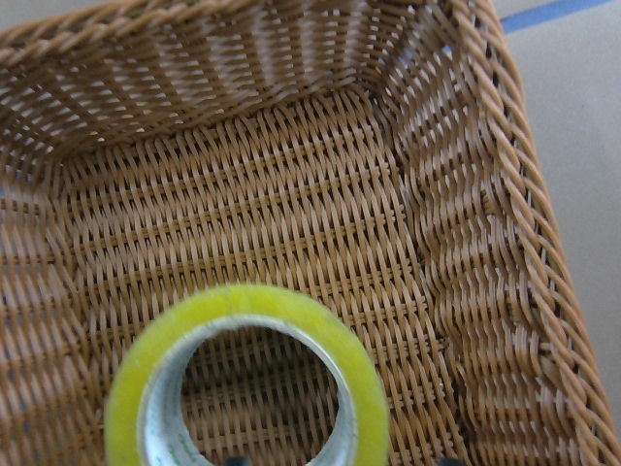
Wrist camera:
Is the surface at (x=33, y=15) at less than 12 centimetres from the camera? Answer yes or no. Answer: No.
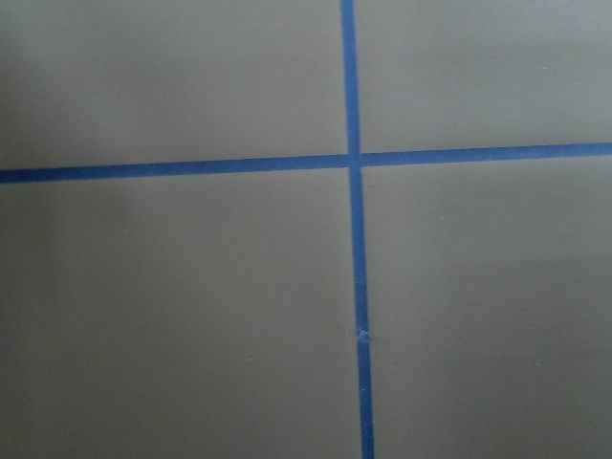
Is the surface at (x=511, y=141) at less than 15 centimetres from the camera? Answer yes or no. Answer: No.
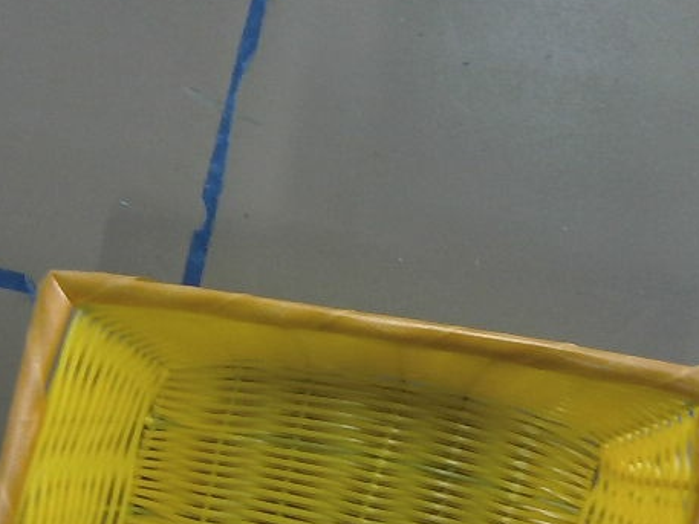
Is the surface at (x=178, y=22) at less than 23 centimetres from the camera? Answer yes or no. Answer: No.
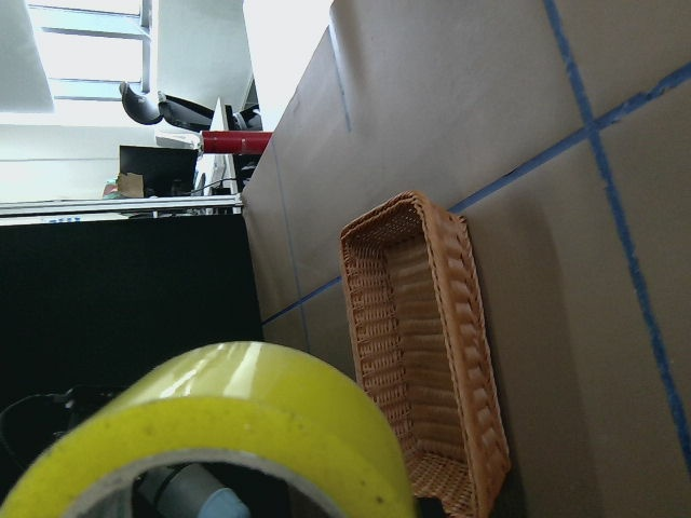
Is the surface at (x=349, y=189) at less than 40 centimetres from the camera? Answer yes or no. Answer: No.
